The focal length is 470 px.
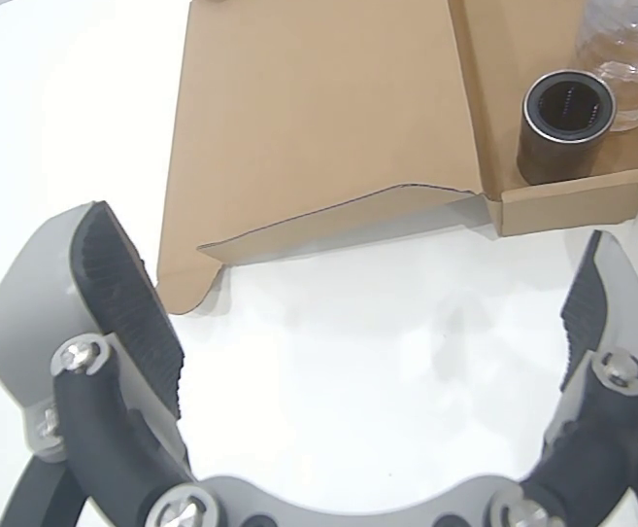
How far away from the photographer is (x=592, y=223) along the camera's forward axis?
0.949 feet

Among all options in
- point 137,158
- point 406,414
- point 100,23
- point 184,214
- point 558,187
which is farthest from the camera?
point 100,23

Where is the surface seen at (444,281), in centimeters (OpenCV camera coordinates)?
(8.7, 1.3, 32.1)

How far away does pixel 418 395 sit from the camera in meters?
0.31

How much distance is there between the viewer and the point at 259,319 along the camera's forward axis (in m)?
0.36

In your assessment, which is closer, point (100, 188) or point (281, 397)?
point (281, 397)

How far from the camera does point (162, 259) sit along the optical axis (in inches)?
15.59

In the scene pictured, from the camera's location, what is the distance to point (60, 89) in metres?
0.52

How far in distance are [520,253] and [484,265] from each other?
1.03 inches

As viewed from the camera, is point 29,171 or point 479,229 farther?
point 29,171

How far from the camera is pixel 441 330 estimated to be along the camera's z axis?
31.3 centimetres

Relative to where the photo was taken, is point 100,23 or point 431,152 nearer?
point 431,152

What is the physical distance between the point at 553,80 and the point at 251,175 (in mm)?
227

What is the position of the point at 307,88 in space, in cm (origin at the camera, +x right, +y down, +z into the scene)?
(-0.9, -13.7, 35.8)

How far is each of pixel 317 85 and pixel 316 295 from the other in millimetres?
162

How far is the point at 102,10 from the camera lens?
536 mm

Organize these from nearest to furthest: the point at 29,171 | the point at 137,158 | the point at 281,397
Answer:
1. the point at 281,397
2. the point at 137,158
3. the point at 29,171

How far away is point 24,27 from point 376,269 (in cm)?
57.4

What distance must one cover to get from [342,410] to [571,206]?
196mm

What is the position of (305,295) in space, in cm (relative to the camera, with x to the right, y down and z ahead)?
(-1.0, 2.3, 35.2)

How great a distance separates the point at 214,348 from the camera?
366 mm

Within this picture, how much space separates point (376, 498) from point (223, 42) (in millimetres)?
405

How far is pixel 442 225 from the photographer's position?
331 mm
